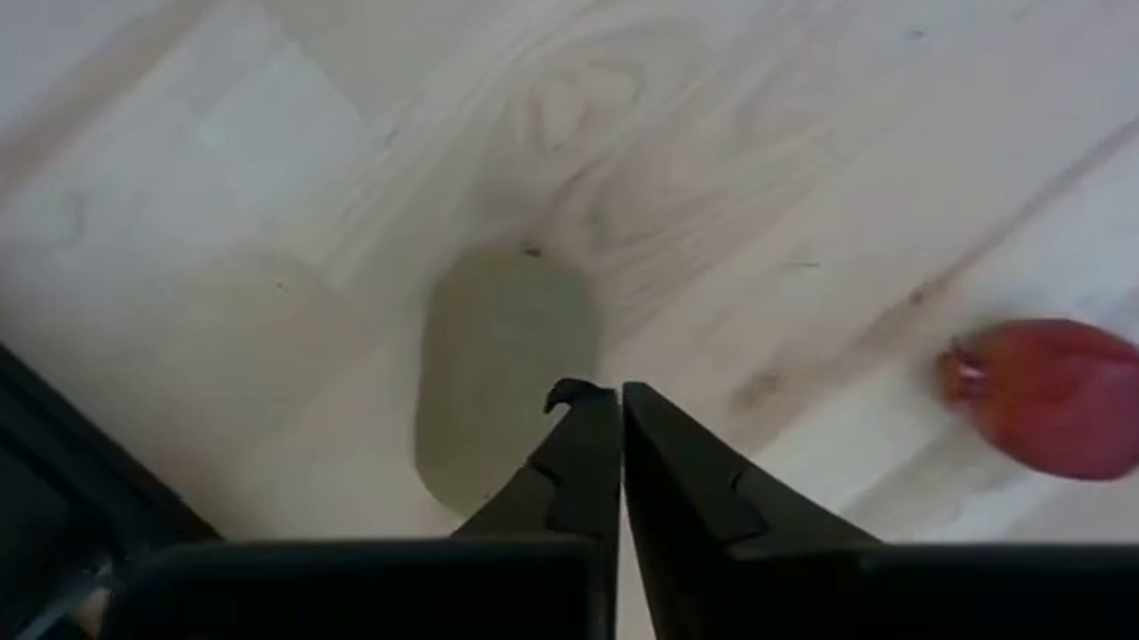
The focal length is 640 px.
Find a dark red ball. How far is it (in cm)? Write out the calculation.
Position in the image: (1061, 399)
Opposite edges: (1029, 468), (1077, 323)
Size in pixels = sqrt((1077 - 1029)^2 + (468 - 323)^2) = 153 px
Real size: about 4.2 cm
Depth = focal length * real size / size in pixels = 640 * 4.2 / 153 = 17.6 cm
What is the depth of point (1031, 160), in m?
0.185
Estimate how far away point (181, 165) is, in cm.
17.0
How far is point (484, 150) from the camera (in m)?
0.174
